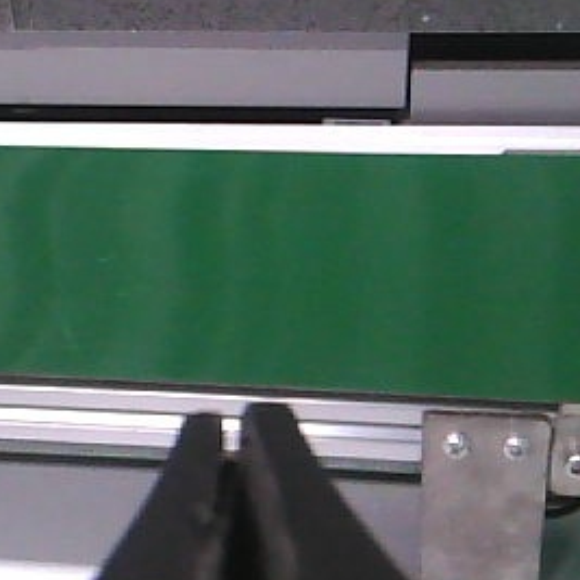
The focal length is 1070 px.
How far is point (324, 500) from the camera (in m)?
0.092
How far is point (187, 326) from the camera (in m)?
0.328
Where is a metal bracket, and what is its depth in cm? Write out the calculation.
Pixel: (483, 457)
Edge pixels: (422, 508), (544, 508)
Span in the image = 544 - 422 = 122 px
Actual span ~ 3.3 cm
Depth = focal length * actual span / span in the image = 1070 * 3.3 / 122 = 28.9 cm
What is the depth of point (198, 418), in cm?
11.2
